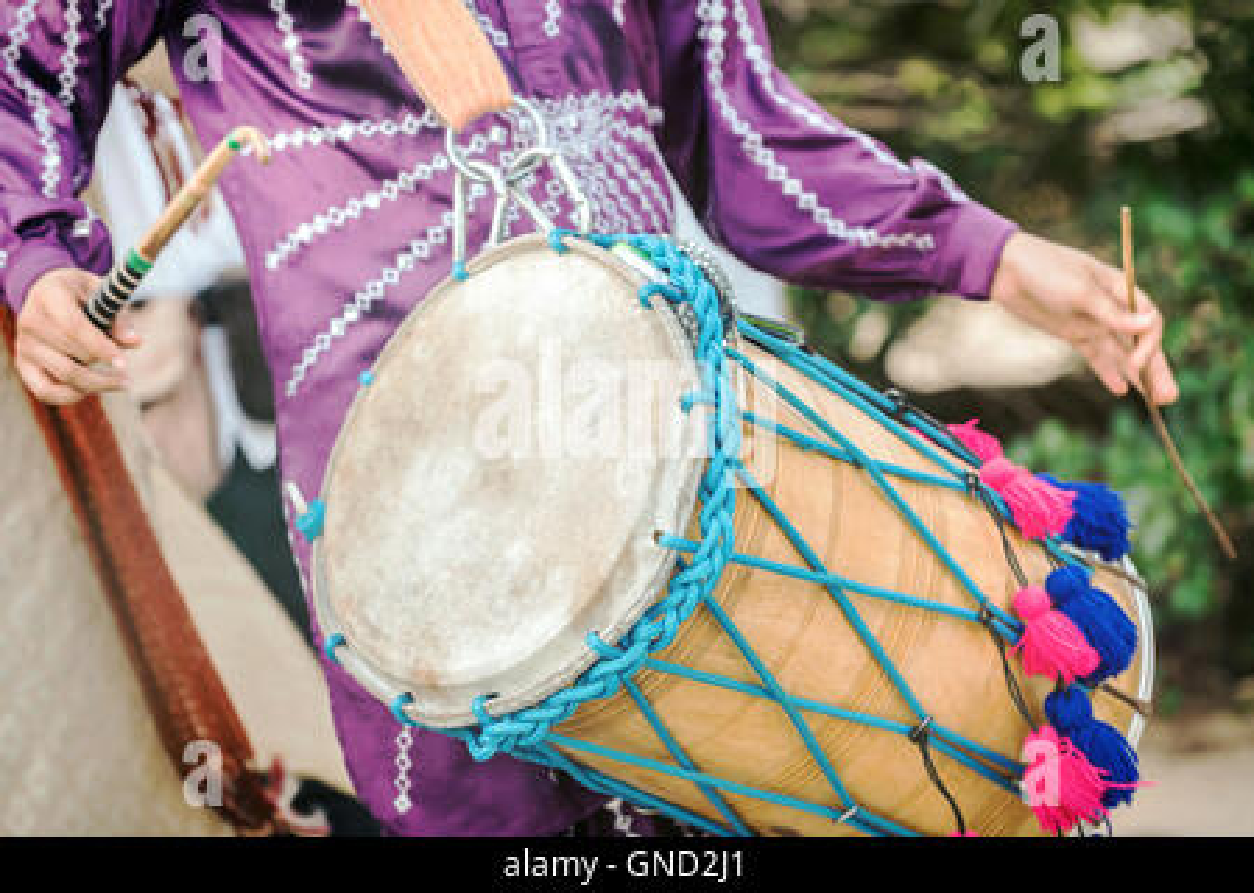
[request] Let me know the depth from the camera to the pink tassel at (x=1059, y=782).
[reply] About 1.33 meters
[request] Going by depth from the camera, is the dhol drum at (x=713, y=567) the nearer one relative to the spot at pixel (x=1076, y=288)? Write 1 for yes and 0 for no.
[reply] 1
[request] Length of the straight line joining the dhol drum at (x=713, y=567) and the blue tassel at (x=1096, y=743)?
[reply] About 0.32 meters
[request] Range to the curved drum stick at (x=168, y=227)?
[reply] About 1.24 meters
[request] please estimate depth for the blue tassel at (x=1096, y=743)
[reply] About 1.33 meters
